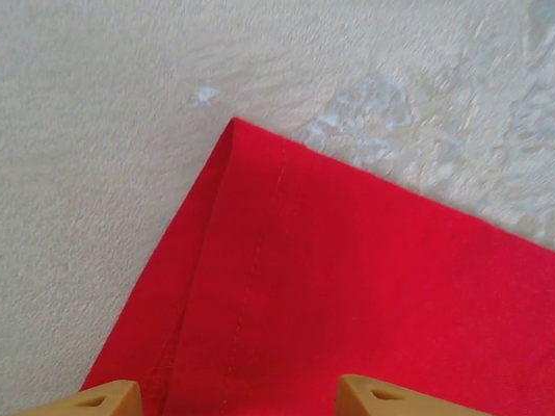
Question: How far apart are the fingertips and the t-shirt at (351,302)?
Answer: About 43 mm.

